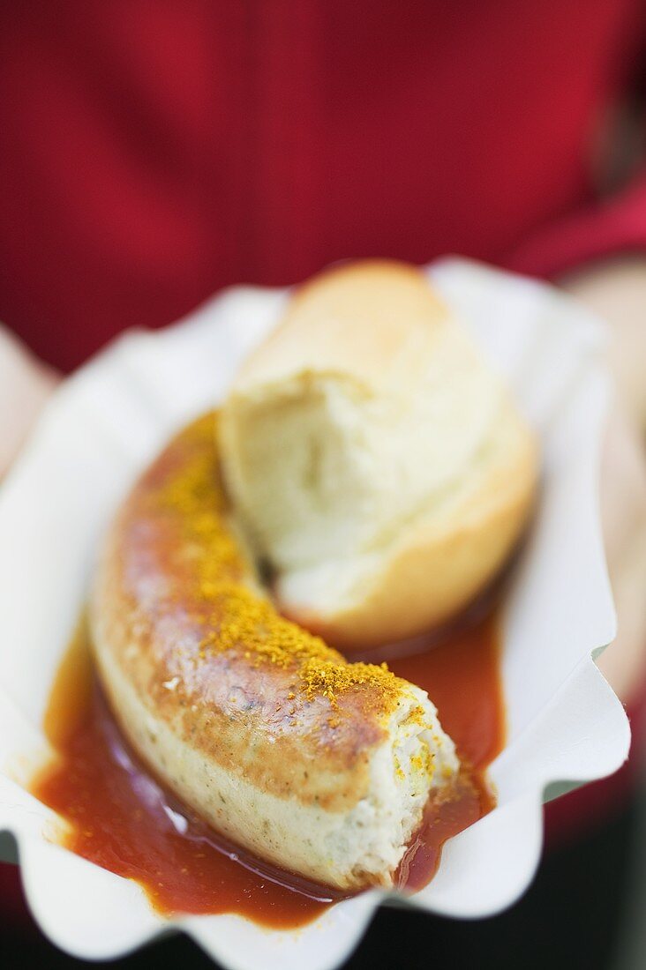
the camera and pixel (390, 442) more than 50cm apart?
no
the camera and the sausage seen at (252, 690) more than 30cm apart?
no
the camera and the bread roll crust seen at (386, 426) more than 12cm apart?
yes
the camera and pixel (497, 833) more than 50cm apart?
no
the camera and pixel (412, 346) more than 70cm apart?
no
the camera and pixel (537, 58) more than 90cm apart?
no
